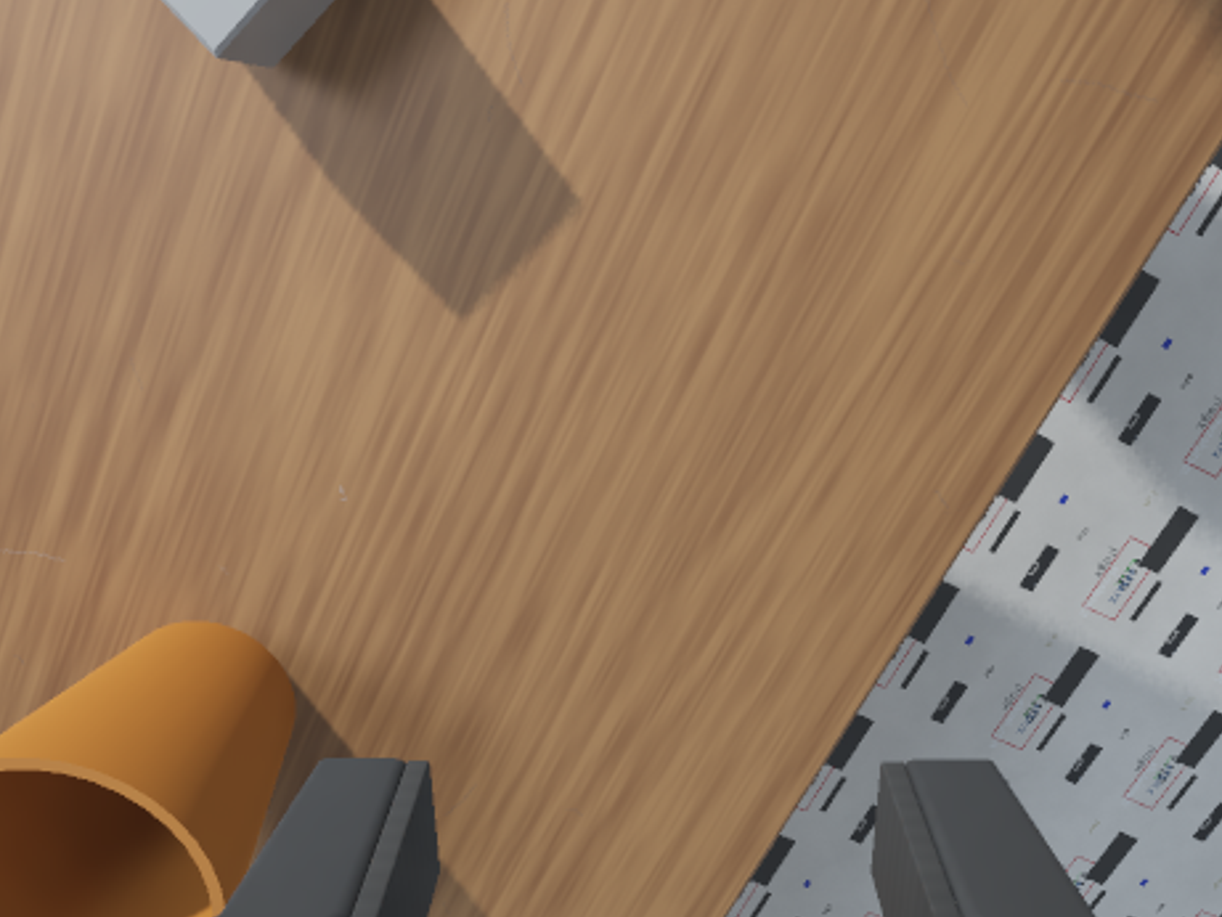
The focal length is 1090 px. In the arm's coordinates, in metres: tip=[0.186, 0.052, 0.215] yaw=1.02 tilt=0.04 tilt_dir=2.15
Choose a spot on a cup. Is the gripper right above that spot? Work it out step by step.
Cup: at (80, 852)
Spot straight below the gripper: (641, 379)
Error right in the image: about -0.156 m
Error up in the image: about -0.119 m
Image right, in the arm's axes = (cos(yaw), sin(yaw)) = (cos(1.02), sin(1.02)) = (0.523, 0.852)
Image up, in the arm's axes = (-sin(yaw), cos(yaw)) = (-0.852, 0.523)
Move = error right * image right + error up * image up = -0.156 * (0.523, 0.852) + (-0.119) * (-0.852, 0.523) = (0.020, -0.195) m
New position = tip + move = (0.186, 0.052) + (0.020, -0.195) = (0.206, -0.143) m
Length of the move = sqrt(0.020^2 + (-0.195)^2) = 0.196 m
Lined up (within 0.02 m)? 0.196 >= 0.02, so no
